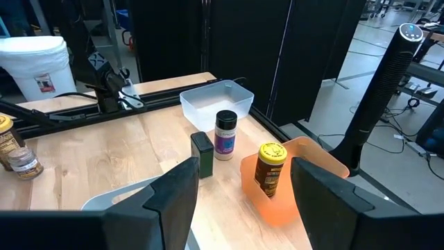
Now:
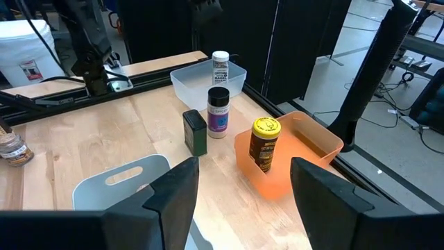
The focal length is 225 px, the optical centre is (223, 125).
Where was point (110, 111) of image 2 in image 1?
[119, 128]
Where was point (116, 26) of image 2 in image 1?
[128, 44]
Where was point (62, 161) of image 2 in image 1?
[70, 176]
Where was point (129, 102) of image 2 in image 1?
[138, 120]
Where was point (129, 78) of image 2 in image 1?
[139, 97]
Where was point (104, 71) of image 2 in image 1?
[116, 90]
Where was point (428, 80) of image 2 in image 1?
[434, 106]
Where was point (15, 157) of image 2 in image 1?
[26, 171]
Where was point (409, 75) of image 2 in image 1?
[415, 101]
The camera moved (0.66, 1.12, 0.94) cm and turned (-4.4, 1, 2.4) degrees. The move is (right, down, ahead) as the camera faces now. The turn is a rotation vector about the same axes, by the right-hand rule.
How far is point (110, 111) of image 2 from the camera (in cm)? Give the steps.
Match in image 1: (119, 128)
Lens distortion: small
Without the rotation = (119, 128) rotated by (4.4, -1, -2.4) degrees = (114, 115)
Parallax in x = 114 − 110 = 4 px, too small to triangulate
Depth by eye ≈ 57.1 cm
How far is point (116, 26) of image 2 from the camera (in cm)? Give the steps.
Match in image 1: (128, 44)
Lens distortion: small
Without the rotation = (128, 44) rotated by (4.4, -1, -2.4) degrees = (116, 28)
Parallax in y = 28 − 26 = 2 px, too small to triangulate
Depth by eye ≈ 301.5 cm
